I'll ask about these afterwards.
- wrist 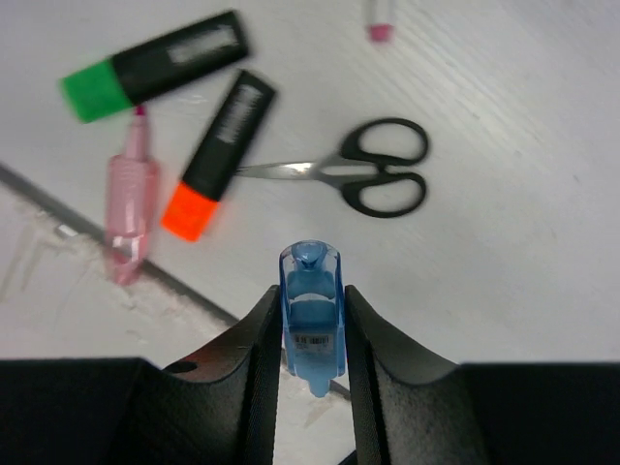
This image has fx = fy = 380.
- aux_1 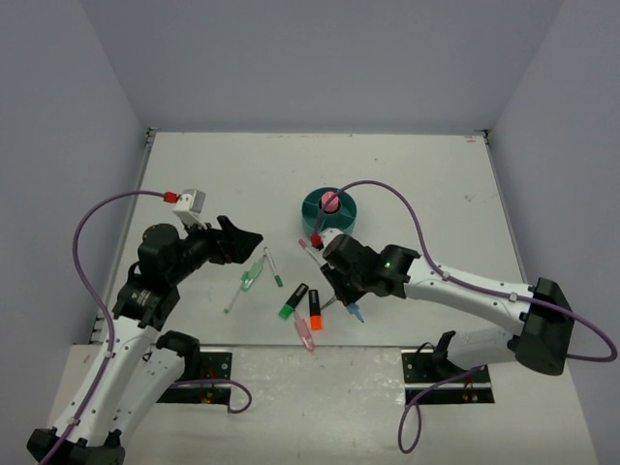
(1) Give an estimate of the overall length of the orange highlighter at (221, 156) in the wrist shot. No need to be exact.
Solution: About 10cm.
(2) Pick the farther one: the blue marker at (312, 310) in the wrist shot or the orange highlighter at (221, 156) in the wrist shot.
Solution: It's the orange highlighter.
